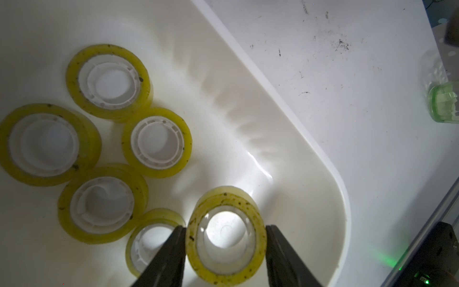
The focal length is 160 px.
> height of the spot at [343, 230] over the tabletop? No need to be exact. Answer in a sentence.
Its height is 6 cm.
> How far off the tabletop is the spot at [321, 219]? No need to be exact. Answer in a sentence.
It's 5 cm up.
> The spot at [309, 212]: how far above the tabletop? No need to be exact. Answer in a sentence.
Its height is 4 cm.
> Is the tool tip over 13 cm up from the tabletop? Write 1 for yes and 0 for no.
0
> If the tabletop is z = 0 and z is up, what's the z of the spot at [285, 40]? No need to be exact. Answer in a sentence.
Its height is 0 cm.
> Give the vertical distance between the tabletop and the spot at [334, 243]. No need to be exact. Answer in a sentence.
Its height is 6 cm.
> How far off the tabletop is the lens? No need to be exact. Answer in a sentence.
The camera is at 14 cm.
